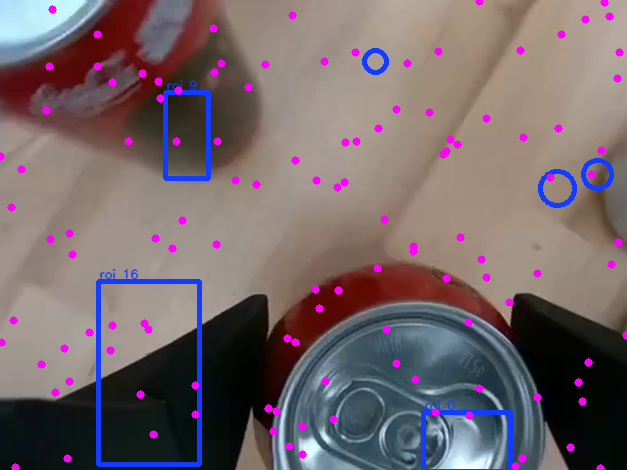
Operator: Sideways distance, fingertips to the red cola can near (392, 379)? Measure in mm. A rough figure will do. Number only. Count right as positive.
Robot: -3
